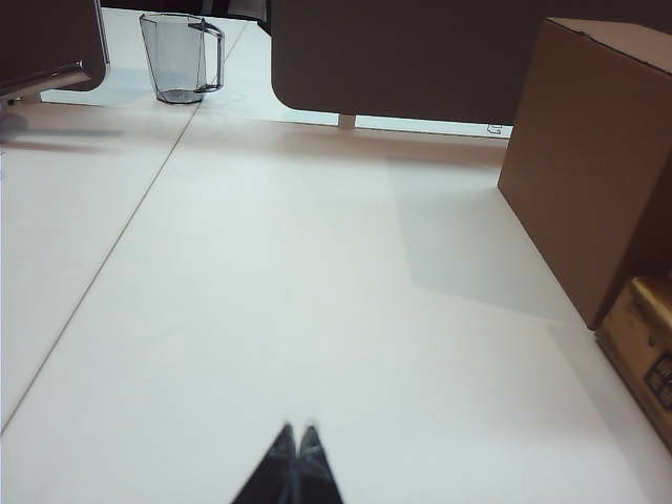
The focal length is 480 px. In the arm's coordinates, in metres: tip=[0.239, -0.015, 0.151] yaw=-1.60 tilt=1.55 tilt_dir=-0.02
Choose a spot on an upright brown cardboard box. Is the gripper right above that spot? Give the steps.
Upright brown cardboard box: at (599, 156)
Going straight down, the gripper lands: below the image
Error right in the image ≈ 0.188 m
Error up in the image ≈ 0.272 m
Image right, in the arm's axes = (cos(yaw), sin(yaw)) = (cos(-1.60), sin(-1.60)) = (-0.029, -1.000)
Image up, in the arm's axes = (-sin(yaw), cos(yaw)) = (1.000, -0.029)
Move = error right × image right + error up × image up = 0.188 × (-0.029, -1.000) + 0.272 × (1.000, -0.029) = (0.267, -0.196) m
New position = tip + move = (0.239, -0.015) + (0.267, -0.196) = (0.506, -0.211) m
Distance to move = √(0.267² + (-0.196)²) = 0.331 m
Lined up (within 0.02 m)? 0.331 ≥ 0.02, so no
